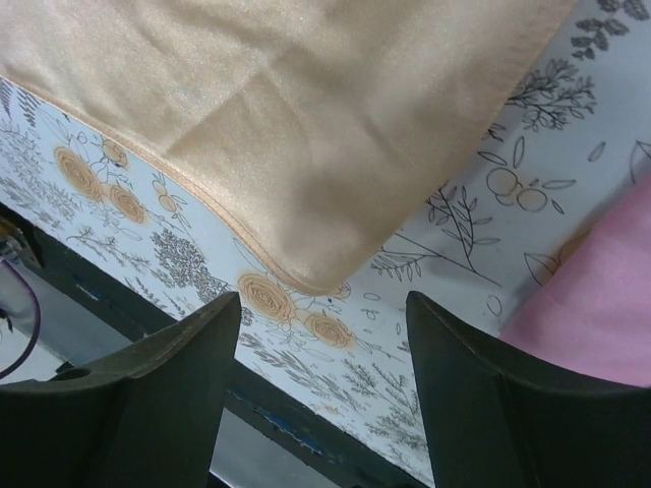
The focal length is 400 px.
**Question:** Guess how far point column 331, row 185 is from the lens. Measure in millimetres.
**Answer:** 156 mm

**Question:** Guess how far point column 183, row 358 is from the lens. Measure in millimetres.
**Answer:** 90 mm

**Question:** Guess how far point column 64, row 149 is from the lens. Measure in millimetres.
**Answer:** 244 mm

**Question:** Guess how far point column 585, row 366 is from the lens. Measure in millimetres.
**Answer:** 134 mm

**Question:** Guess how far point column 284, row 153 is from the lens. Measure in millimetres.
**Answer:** 157 mm

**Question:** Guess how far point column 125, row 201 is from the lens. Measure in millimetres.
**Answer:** 247 mm

